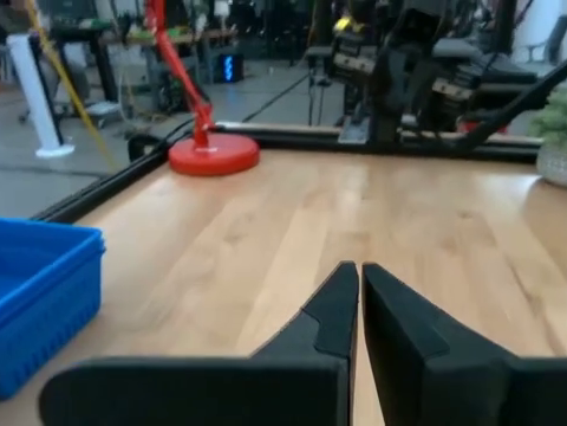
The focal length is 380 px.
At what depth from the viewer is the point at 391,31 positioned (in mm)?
455

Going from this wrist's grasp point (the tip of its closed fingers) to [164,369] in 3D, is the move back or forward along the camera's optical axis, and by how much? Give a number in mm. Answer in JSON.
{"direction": "back", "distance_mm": 72}

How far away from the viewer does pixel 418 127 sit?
0.686 m

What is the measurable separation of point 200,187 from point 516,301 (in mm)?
420

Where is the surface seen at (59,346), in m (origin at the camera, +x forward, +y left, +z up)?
(0.287, 0.159, -0.095)

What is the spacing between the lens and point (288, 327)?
0.069m

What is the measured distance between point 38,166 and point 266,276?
3.327 meters

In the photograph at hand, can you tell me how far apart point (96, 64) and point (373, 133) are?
12.881 feet

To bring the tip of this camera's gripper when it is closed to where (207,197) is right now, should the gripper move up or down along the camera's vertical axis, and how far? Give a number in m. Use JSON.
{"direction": "up", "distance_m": 0.042}

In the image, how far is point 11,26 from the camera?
343.0 centimetres

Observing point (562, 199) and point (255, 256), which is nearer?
point (255, 256)

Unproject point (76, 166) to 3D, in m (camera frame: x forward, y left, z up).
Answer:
(3.094, 1.581, 0.357)

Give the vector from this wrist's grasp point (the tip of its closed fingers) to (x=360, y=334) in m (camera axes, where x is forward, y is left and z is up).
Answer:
(0.176, -0.038, -0.071)

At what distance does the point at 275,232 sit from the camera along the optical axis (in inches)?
17.10

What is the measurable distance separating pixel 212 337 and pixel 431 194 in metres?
0.359

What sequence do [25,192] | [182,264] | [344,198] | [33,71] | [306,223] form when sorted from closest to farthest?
[182,264] → [306,223] → [344,198] → [25,192] → [33,71]

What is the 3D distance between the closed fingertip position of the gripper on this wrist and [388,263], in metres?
0.276

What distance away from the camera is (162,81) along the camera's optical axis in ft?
14.223

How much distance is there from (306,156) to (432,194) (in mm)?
238

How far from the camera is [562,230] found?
41.1 centimetres

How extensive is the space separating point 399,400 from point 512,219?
452mm

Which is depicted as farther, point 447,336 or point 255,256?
point 255,256

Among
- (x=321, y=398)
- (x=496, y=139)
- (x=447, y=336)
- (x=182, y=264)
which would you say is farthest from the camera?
(x=496, y=139)

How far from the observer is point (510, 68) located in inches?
36.95

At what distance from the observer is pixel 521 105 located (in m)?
0.608

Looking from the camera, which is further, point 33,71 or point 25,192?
point 33,71

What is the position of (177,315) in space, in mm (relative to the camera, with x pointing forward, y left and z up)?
(319, 85, -83)
